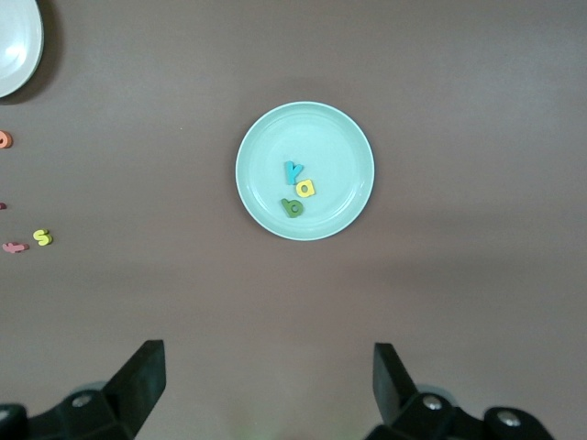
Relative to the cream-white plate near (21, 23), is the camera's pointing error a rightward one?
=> yes
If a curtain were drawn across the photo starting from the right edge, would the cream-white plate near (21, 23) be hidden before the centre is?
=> no
